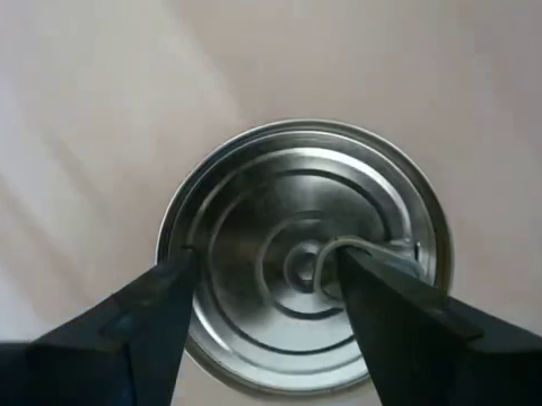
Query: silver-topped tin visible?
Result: Yes
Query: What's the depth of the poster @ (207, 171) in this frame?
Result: No poster in view, so I can't say.
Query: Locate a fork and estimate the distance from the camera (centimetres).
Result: The camera can't see the fork from here.
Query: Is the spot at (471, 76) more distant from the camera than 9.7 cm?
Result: Yes
